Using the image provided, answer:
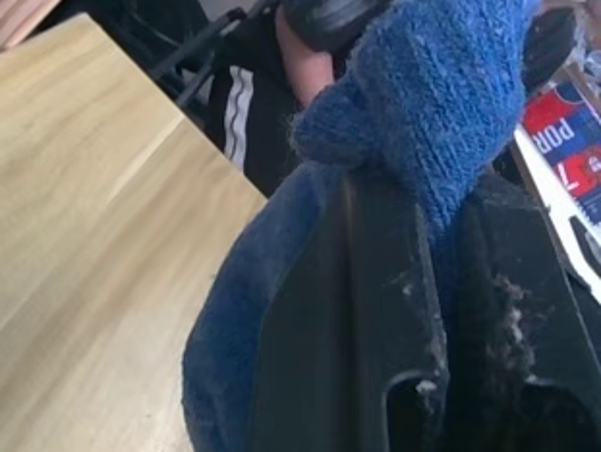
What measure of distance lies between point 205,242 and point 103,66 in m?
0.145

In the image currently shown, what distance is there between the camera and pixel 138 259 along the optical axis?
1.369ft

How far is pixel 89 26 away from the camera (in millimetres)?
542

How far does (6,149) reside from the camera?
0.390 metres

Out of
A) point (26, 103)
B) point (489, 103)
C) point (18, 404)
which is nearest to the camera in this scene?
point (489, 103)

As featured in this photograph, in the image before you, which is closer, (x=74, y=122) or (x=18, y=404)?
(x=18, y=404)

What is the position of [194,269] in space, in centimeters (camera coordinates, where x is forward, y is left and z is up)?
(45.2, 6.1, -2.4)

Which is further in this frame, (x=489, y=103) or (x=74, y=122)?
(x=74, y=122)

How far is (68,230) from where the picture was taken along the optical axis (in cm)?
38.8

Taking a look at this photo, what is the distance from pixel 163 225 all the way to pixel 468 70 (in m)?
0.390

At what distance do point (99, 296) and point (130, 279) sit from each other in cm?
2.8

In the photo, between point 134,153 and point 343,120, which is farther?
point 134,153

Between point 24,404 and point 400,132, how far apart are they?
10.65 inches

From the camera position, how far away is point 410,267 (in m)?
0.068

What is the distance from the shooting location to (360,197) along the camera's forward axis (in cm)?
7.5

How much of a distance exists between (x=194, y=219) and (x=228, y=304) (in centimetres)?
38.8

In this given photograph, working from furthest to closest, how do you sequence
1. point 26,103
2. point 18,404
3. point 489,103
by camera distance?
point 26,103
point 18,404
point 489,103

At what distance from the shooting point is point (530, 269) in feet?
0.228

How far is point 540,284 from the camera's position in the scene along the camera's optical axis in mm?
68

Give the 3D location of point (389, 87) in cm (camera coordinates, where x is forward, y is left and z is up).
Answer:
(7.7, -0.9, 1.4)

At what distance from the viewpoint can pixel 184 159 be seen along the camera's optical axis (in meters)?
0.521

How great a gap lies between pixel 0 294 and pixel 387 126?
0.950 feet

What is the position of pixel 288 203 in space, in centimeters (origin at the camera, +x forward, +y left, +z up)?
(9.4, 0.1, 0.3)
